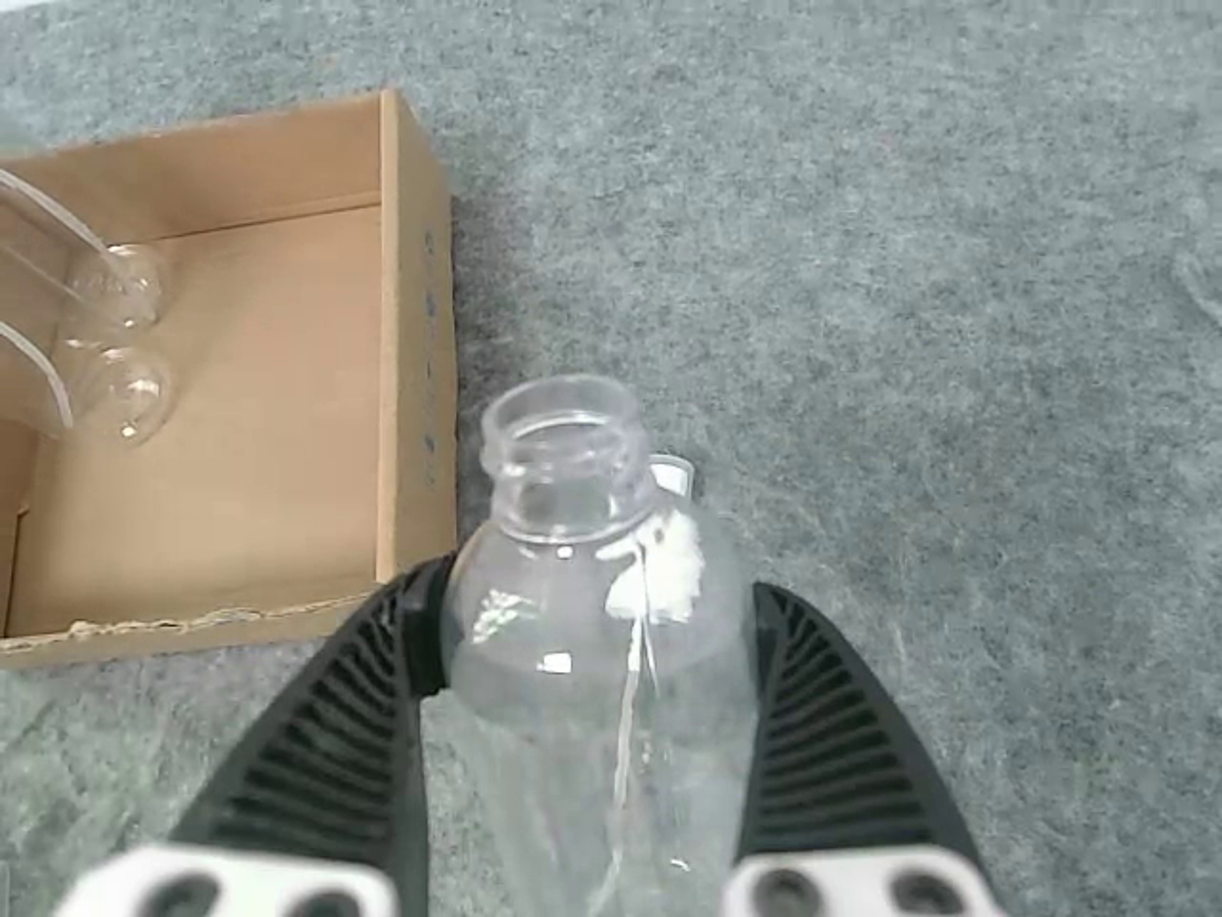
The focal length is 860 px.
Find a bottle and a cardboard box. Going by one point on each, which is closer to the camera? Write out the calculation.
Bottle: at (600, 616), depth ≈ 11.8 cm
Cardboard box: at (294, 478), depth ≈ 29.2 cm
Compare the depths: 11.8 < 29.2
Answer: bottle
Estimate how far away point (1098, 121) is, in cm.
30.4
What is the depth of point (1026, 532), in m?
0.254
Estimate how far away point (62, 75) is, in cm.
38.9
